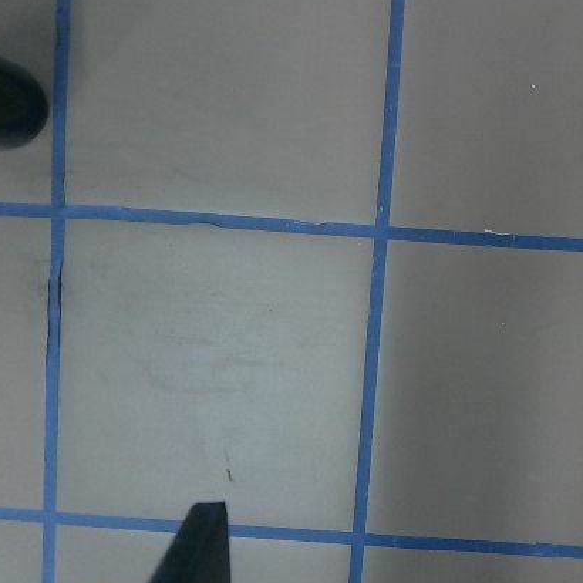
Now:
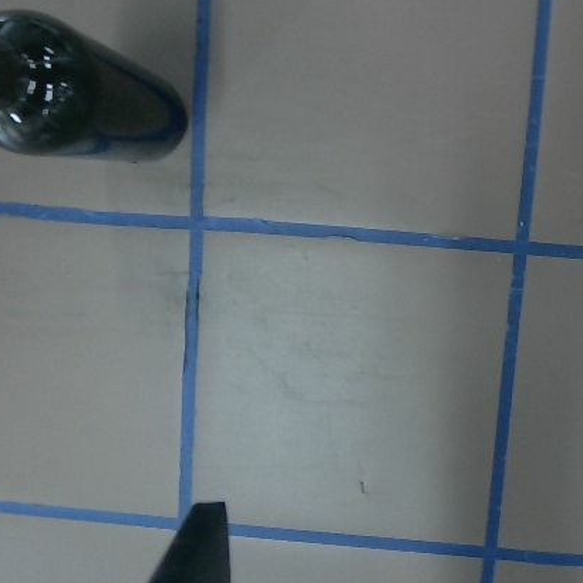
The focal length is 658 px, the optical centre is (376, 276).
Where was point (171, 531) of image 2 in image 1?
[33, 524]
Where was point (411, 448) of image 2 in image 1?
[278, 435]
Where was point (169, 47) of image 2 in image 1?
[29, 36]
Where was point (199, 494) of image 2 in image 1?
[64, 484]
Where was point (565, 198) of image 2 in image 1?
[422, 183]
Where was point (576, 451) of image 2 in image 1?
[441, 435]
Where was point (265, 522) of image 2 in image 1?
[132, 513]
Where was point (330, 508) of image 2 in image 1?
[198, 497]
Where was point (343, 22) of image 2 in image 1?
[200, 11]
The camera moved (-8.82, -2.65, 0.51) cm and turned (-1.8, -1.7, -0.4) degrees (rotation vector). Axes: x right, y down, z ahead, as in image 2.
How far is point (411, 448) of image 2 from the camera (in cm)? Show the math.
Match in image 1: (278, 435)
Lens distortion: small
Without the rotation = (278, 435) rotated by (1.8, 1.7, 0.4) degrees = (297, 412)
Shift in x = 297 - 411 = -114 px
Pixels from centre = 297 - 376 = -79 px
Depth = (focal length * move right - pixels from centre * move ahead) / shift = (658 * (-8.82) - (-79) * 0.51) / (-114) = (-5803.56 - (-40.29)) / (-114) = -5763.27 / (-114) = 50.6 cm
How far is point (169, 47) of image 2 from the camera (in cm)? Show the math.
Match in image 1: (29, 36)
Lens distortion: small
Without the rotation = (29, 36) rotated by (1.8, 1.7, 0.4) degrees = (51, 14)
Shift in x = 51 - 169 = -118 px
Pixels from centre = 51 - 376 = -325 px
Depth = (focal length * move right - pixels from centre * move ahead) / shift = (658 * (-8.82) - (-325) * 0.51) / (-118) = (-5803.56 - (-165.75)) / (-118) = -5637.81 / (-118) = 47.8 cm
